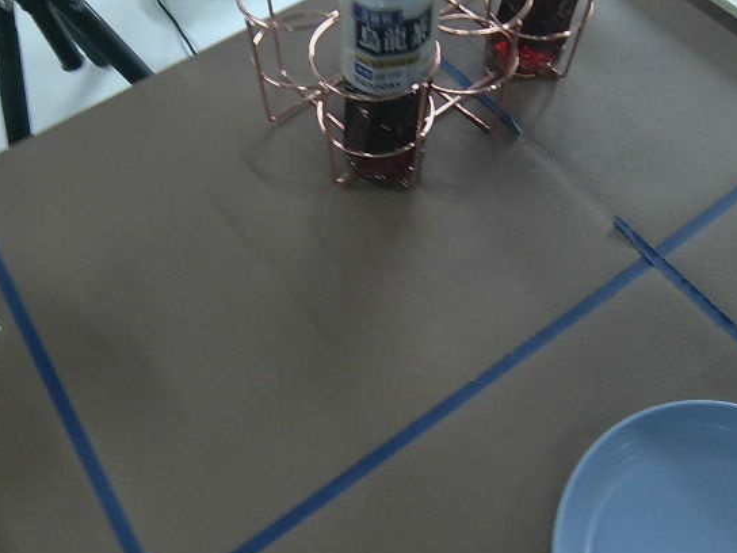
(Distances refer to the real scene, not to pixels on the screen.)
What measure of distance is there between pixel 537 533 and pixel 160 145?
0.432 meters

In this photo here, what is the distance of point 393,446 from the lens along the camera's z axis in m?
0.425

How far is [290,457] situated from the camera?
0.425 metres

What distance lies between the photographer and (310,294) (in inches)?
18.94

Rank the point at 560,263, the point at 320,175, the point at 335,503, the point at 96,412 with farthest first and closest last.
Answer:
the point at 320,175
the point at 560,263
the point at 96,412
the point at 335,503

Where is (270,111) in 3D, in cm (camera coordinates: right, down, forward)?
(-8.7, -14.6, 56.0)

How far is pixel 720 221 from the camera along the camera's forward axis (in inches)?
19.19

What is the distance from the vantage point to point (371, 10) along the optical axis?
38.6cm

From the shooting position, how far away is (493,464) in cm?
41.6

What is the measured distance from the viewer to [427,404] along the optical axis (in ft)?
1.433

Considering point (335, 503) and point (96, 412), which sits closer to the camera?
point (335, 503)

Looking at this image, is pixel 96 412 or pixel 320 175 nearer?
pixel 96 412

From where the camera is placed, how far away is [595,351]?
447mm

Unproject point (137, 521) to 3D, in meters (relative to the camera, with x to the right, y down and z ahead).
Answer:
(-0.152, 0.161, 0.412)

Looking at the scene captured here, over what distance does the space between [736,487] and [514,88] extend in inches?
14.04

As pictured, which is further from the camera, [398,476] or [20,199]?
[20,199]

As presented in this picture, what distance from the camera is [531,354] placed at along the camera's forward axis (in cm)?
44.9

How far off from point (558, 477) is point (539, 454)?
18 mm

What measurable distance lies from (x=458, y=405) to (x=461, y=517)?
0.238 ft

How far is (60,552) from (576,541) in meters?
0.329

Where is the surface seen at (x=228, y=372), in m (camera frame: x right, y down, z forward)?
(-0.102, 0.069, 0.456)

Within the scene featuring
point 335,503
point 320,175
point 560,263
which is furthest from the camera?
point 320,175

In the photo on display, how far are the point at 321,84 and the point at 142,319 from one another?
10.12 inches
